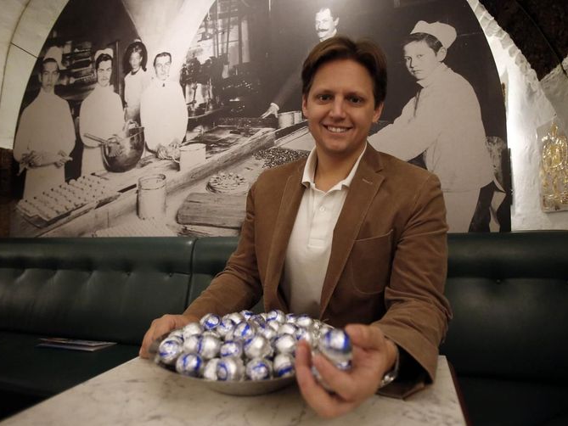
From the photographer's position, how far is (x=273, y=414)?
573 millimetres

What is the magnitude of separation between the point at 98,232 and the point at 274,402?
82.3 inches

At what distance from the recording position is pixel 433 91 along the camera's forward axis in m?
1.74

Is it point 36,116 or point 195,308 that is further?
point 36,116

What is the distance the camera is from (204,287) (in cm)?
185

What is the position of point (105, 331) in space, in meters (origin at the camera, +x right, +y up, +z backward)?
(-0.96, -0.64, -1.98)

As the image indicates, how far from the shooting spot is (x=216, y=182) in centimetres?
207

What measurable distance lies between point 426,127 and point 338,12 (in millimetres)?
750

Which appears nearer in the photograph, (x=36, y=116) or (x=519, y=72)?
(x=519, y=72)

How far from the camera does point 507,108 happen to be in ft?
6.14

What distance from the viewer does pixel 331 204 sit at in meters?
1.13

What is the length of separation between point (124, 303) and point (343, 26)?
1.85m

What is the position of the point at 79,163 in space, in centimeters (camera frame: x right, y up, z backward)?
(-134, 33, -241)

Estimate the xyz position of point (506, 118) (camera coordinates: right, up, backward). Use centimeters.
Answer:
(102, 43, -169)

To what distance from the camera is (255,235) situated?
3.95 ft

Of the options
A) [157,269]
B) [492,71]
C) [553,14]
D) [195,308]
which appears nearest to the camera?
[195,308]

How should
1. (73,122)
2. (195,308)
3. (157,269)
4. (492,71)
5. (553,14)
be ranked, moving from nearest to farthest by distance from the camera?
(195,308), (553,14), (492,71), (157,269), (73,122)

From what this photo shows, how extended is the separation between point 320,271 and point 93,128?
1.98m

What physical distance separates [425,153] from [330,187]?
828mm

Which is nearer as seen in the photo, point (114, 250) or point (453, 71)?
point (453, 71)

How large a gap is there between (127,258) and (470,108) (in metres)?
1.90

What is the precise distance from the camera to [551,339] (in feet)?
4.44

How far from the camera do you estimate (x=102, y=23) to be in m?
2.36
